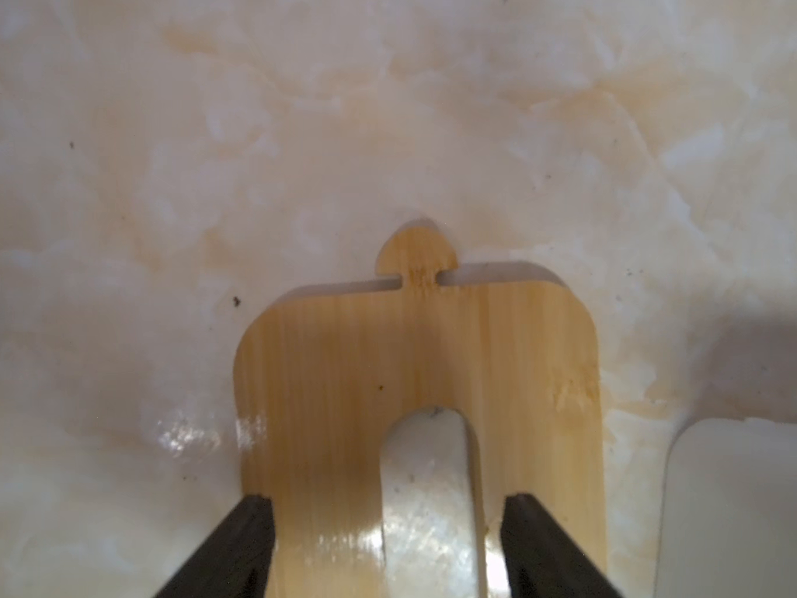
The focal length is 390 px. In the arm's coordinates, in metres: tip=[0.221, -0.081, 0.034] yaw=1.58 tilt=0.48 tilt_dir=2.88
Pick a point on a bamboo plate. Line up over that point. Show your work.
Bamboo plate: pixel (489, 350)
Going straight down, the gripper lands at: (374, 478)
Error right in the picture ≈ 0.035 m
Error up in the picture ≈ 0.035 m
Picture right, in the arm's axes = (cos(yaw), sin(yaw)) = (cos(1.58), sin(1.58)) = (-0.009, 1.000)
Picture up, in the arm's axes = (-sin(yaw), cos(yaw)) = (-1.000, -0.009)
Move = error right * picture right + error up * picture up = 0.035 * (-0.009, 1.000) + 0.035 * (-1.000, -0.009) = (-0.035, 0.035) m
Target = tip + move = (0.221, -0.081) + (-0.035, 0.035) = (0.186, -0.046) m
Distance to move = sqrt((-0.035)^2 + 0.035^2) = 0.049 m
Lined up already (within 0.02 m)? 0.049 >= 0.02, so no
